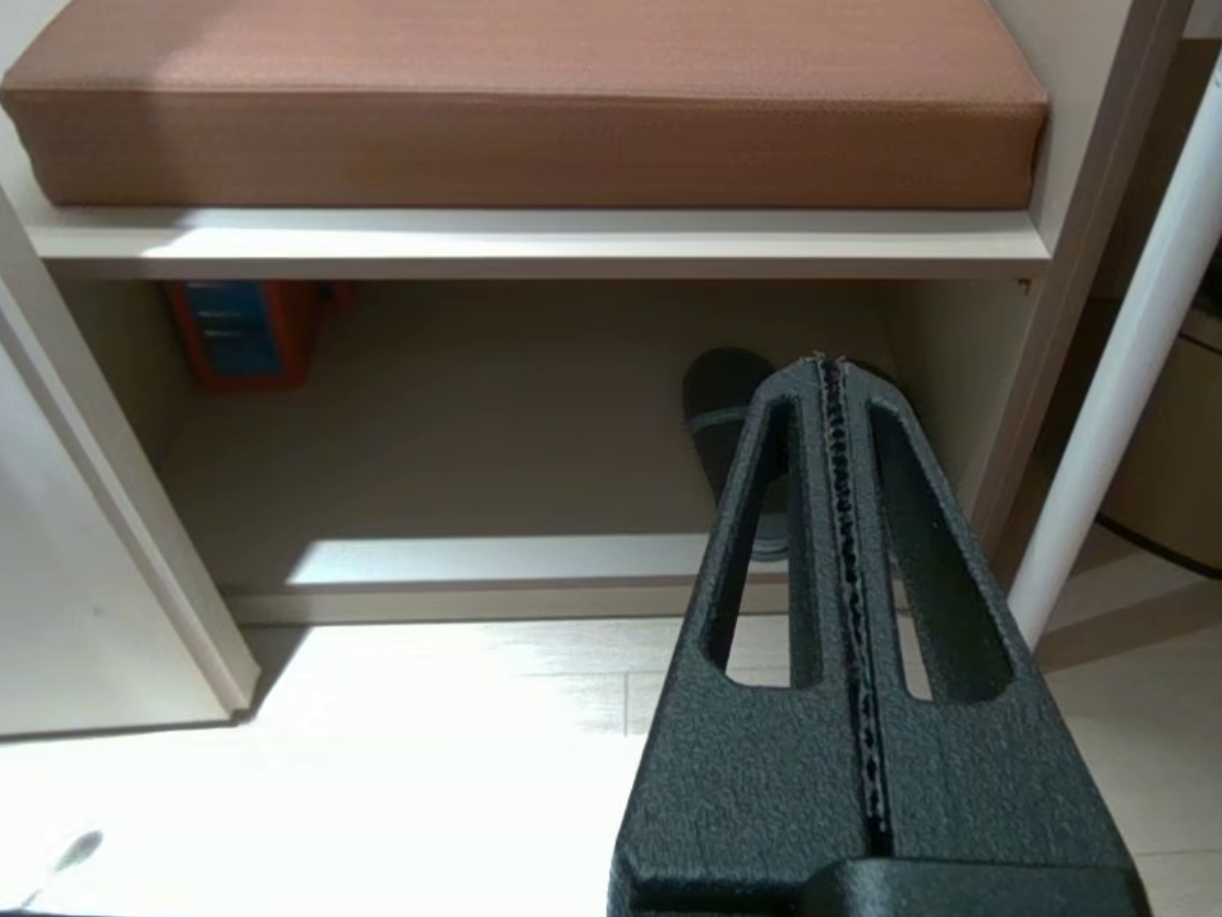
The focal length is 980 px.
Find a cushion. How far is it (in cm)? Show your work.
Position in the image: (332, 49)
Endpoints: (29, 48), (1019, 52)
Size in pixels = √((1019 − 29)² + (52 − 48)²) = 990 px
Physical size ≈ 66.7 cm
Depth = focal length × physical size ÷ size in pixels = 980 × 66.7 ÷ 990 = 66.0 cm
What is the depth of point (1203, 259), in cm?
58.3
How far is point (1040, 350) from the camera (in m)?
0.737
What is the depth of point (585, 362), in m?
1.102
